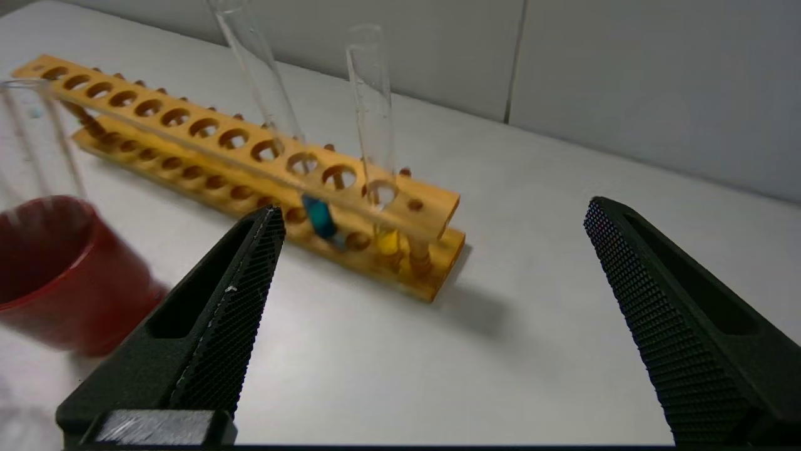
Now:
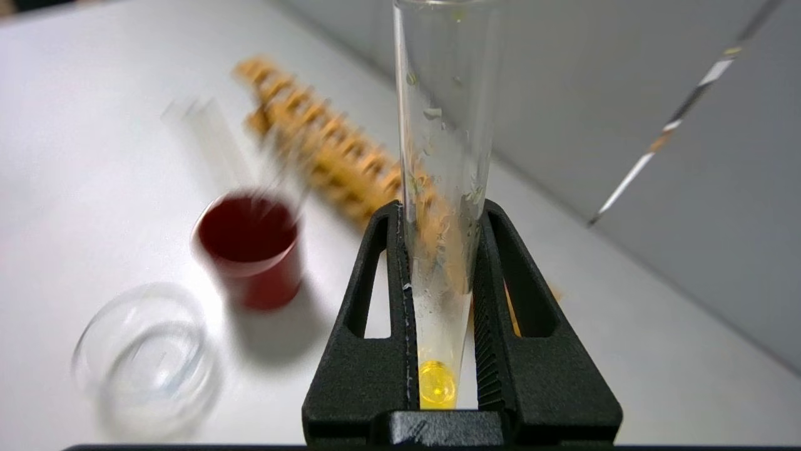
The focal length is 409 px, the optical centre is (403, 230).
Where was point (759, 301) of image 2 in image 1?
[709, 132]
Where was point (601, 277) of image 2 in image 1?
[529, 173]
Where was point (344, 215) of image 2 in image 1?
[208, 202]
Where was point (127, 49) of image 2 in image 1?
out of view
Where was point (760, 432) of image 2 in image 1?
[758, 279]
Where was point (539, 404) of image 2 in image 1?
on the gripper
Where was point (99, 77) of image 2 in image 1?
out of view
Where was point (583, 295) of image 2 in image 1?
[513, 199]
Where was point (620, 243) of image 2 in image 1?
[541, 129]
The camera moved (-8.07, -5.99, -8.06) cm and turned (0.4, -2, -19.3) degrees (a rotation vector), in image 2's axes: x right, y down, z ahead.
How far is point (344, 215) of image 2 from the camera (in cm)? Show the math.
Same point in image 1: (208, 202)
Lens distortion: small
With the camera's turn undone = (208, 202) rotated by (-0.4, 2, 19.3) degrees = (244, 146)
Disparity in x = 244 − 344 = -100 px
Pixels from centre = 244 − 403 = -159 px
Depth = (focal length × move right − pixels from centre × move ahead) / disparity = (409 × (-8.07) − (-159) × (-8.06)) / (-100) = (-3300.63 − 1281.54) / (-100) = -4582.17 / (-100) = 45.8 cm
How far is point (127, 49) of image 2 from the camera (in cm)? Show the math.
Same point in image 1: out of view, so can't triangulate
Estimated depth ≈ 58.8 cm
